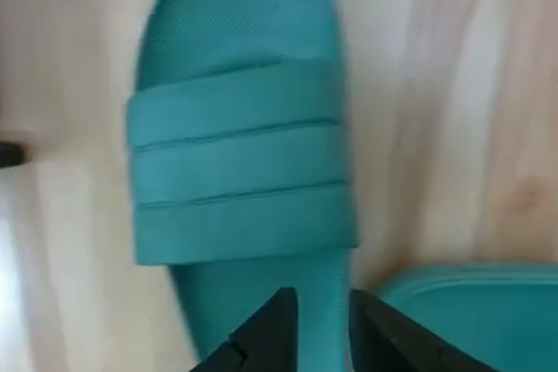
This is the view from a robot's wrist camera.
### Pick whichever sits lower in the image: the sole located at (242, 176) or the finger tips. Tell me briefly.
The finger tips are lower in the image.

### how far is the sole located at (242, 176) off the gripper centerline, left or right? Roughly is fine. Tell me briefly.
From here, 0.03 metres left.

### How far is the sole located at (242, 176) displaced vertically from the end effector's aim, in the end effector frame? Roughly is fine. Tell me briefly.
0.02 metres up.

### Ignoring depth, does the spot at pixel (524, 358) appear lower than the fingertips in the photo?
Yes.

